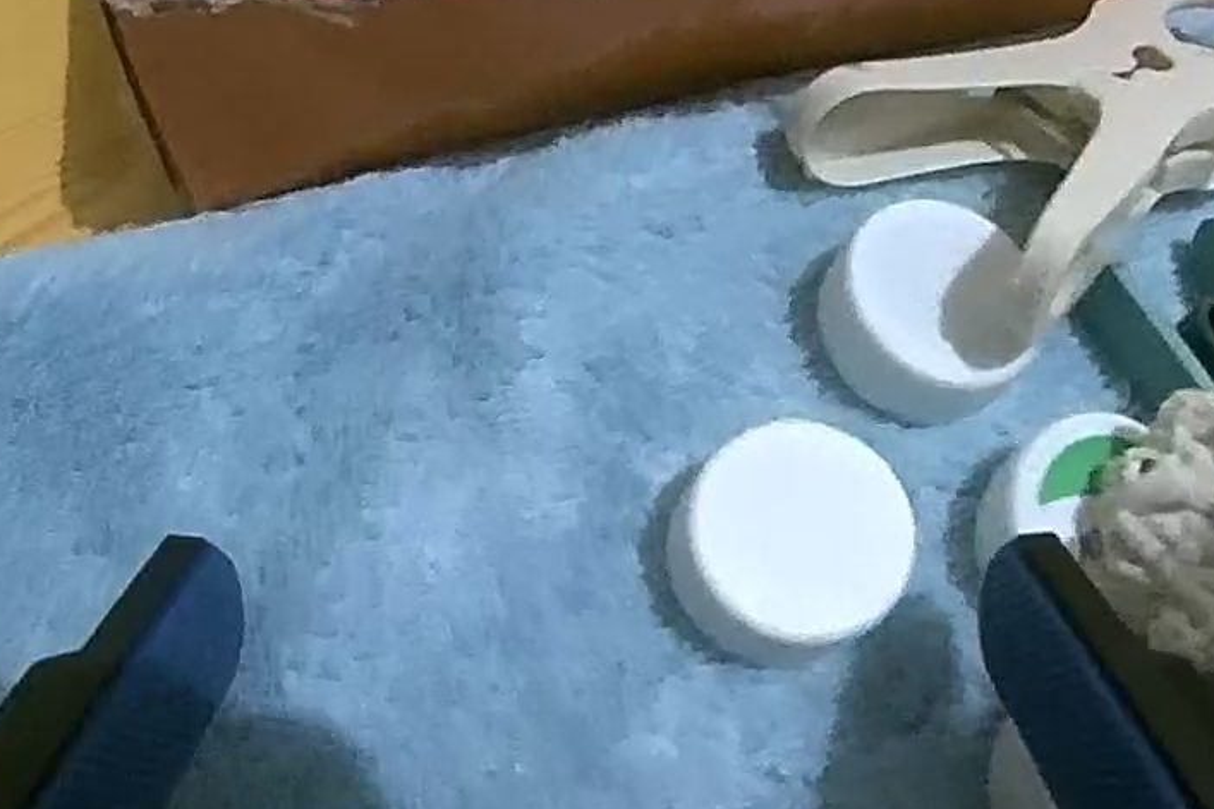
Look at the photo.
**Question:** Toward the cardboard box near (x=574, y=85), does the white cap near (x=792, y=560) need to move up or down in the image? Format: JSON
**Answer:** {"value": "up"}

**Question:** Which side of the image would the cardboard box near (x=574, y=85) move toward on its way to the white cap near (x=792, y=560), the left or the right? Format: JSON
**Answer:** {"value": "right"}

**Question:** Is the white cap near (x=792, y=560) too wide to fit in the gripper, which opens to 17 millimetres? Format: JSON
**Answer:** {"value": true}

